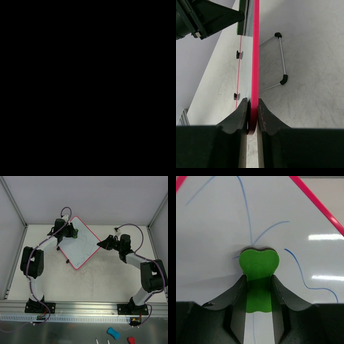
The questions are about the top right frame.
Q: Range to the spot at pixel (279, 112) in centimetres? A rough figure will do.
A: 31 centimeters
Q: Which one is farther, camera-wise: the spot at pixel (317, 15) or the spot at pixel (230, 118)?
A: the spot at pixel (317, 15)
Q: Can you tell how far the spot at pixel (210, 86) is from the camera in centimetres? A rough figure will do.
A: 62 centimeters
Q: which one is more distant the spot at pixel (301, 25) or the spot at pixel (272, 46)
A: the spot at pixel (272, 46)
